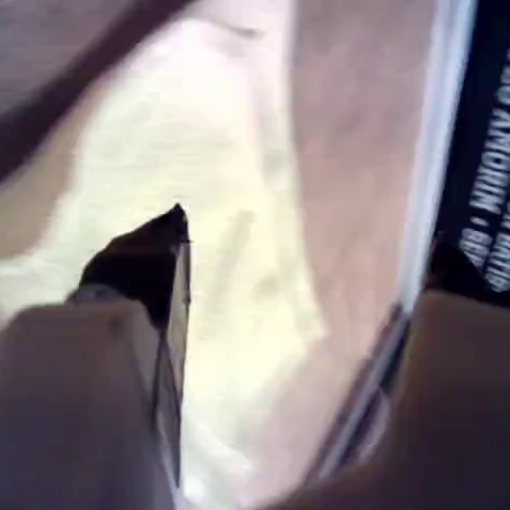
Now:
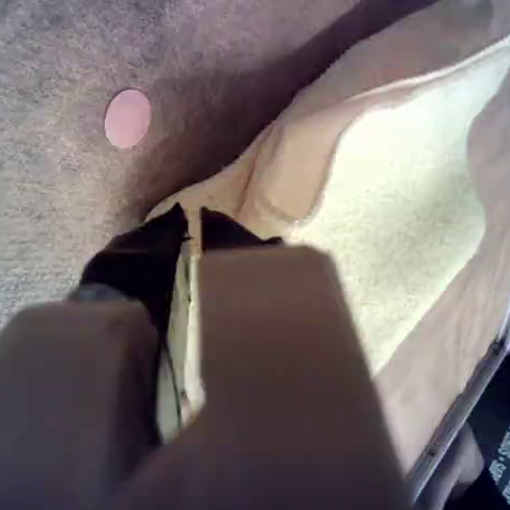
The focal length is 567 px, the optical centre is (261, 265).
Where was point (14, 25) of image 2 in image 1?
out of view
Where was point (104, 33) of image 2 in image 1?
out of view
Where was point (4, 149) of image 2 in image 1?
out of view
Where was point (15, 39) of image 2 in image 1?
out of view
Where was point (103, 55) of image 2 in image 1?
out of view
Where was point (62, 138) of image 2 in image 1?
out of view
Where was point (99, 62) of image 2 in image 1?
out of view
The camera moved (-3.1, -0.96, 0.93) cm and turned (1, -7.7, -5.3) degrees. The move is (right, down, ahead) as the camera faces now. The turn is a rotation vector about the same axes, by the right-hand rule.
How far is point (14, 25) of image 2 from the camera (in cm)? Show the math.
Match in image 1: out of view, so can't triangulate
Depth ≈ 8.5 cm
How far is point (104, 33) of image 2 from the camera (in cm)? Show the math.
Match in image 1: out of view, so can't triangulate
Depth ≈ 9.8 cm
